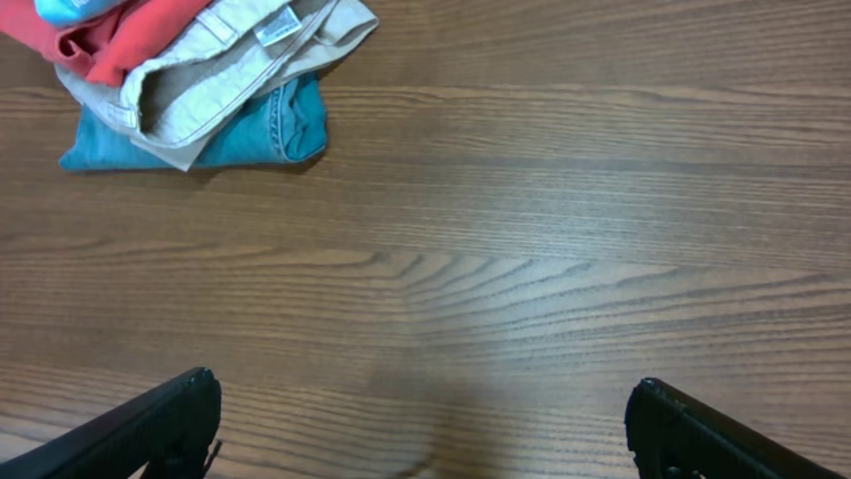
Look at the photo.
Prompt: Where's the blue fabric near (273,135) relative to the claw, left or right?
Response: left

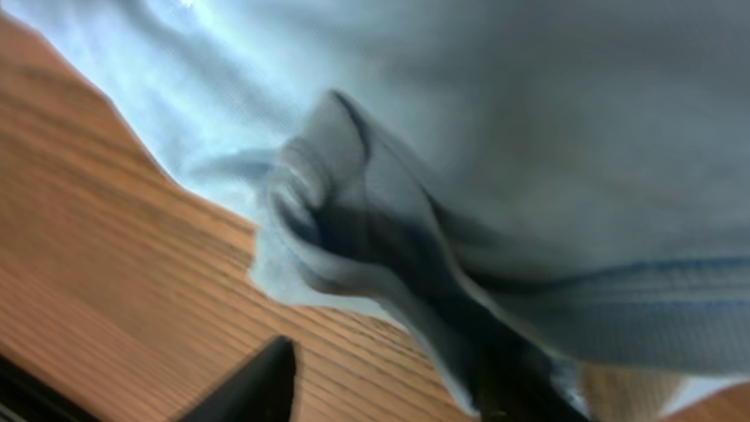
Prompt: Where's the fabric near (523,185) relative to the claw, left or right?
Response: right

